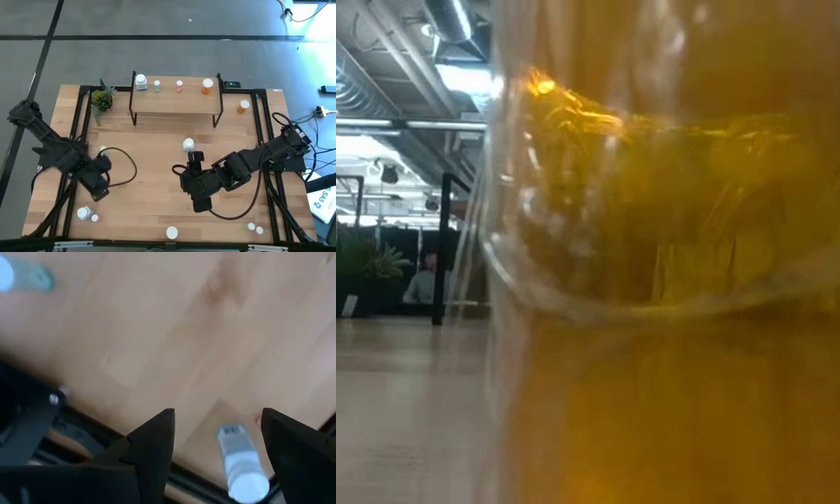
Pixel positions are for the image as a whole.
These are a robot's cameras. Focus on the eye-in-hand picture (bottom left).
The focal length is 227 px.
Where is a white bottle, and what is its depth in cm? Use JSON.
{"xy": [239, 466], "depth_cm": 22.7}
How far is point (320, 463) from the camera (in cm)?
6.0
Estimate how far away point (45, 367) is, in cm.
25.1
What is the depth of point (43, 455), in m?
0.269
